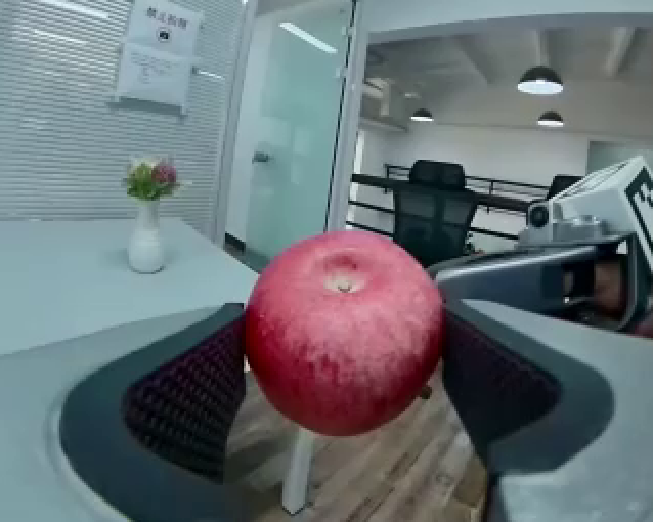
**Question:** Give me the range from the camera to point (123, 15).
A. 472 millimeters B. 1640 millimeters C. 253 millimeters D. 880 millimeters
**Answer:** D

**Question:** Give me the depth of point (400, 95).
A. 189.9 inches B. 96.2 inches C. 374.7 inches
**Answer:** A

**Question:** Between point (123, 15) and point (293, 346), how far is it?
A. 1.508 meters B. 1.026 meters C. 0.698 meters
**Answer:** A

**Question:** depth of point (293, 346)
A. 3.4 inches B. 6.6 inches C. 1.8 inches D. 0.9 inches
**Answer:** A

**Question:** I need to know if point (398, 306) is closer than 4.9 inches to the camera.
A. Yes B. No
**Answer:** A

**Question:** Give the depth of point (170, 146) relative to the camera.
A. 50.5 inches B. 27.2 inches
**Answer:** A

